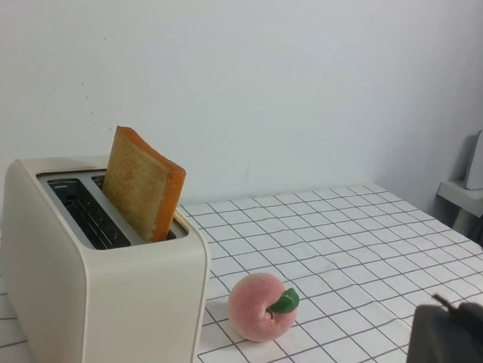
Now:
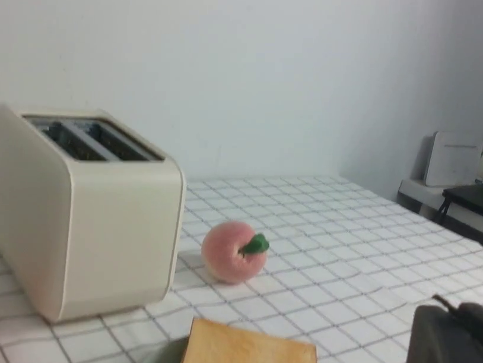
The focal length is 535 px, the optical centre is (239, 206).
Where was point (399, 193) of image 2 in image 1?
[437, 196]
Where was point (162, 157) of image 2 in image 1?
[185, 228]
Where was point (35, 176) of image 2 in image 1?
[50, 262]
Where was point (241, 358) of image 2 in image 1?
out of view
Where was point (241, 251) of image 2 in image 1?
[269, 310]
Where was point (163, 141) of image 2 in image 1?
[189, 164]
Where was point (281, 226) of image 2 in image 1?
[312, 257]
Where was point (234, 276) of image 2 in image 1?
[261, 337]
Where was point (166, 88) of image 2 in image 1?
[192, 111]
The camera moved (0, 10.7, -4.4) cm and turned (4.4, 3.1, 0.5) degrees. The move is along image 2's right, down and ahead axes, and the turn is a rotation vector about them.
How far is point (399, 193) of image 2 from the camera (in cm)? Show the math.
Match in image 1: (437, 196)
Lens distortion: small
With the camera's turn undone = (437, 196) rotated by (-4.4, -3.1, -0.5) degrees = (405, 235)
Parallax in y = 235 - 193 = 42 px
Pixels from centre = 235 - 206 = 29 px
Depth = (focal length · move down - pixels from centre · move ahead) / parallax = (535 · 10.7 - 29 · (-4.4)) / 42 = (5724.5 - (-127.6)) / 42 = 5852.1 / 42 = 139.3 cm
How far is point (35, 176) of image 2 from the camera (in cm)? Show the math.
Match in image 1: (50, 262)
Lens distortion: small
With the camera's turn undone = (50, 262) rotated by (-4.4, -3.1, -0.5) degrees = (15, 307)
Parallax in y = 307 - 176 = 131 px
Pixels from centre = 307 - 206 = 101 px
Depth = (focal length · move down - pixels from centre · move ahead) / parallax = (535 · 10.7 - 101 · (-4.4)) / 131 = (5724.5 - (-444.4)) / 131 = 6168.9 / 131 = 47.1 cm
